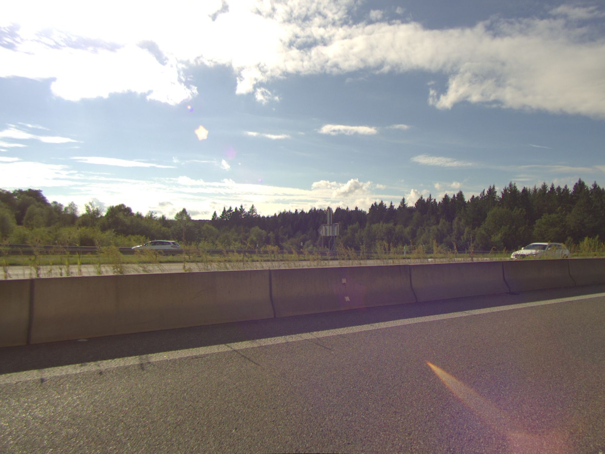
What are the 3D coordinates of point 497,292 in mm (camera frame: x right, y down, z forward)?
(5006, 1611, 9446)

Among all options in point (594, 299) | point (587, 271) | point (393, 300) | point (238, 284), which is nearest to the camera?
point (238, 284)

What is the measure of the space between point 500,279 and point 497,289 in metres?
0.42

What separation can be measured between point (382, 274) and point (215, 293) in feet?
12.1

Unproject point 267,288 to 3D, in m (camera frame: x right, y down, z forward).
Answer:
(-0.63, 1.06, 6.71)

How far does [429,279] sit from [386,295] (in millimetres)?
1491

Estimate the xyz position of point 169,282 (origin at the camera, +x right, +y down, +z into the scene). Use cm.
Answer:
(-211, 84, 591)

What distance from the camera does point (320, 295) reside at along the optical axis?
727 centimetres

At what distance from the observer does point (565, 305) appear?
793 cm

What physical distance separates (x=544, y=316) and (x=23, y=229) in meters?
60.3

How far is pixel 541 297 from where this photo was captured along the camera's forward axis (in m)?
8.76

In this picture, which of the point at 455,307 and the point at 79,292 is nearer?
the point at 79,292

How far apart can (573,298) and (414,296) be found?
3.84 m

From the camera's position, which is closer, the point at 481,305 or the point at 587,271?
the point at 481,305

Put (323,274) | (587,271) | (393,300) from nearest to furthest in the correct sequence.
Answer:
1. (323,274)
2. (393,300)
3. (587,271)

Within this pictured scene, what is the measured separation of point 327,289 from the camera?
7.39 meters

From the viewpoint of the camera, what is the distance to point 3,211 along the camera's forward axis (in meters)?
79.0

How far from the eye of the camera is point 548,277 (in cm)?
1132

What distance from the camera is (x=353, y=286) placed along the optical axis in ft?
25.3

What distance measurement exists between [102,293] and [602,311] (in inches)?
358

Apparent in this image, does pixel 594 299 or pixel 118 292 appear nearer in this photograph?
pixel 118 292

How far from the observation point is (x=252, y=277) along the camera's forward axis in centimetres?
662

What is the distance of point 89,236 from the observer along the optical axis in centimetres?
4729
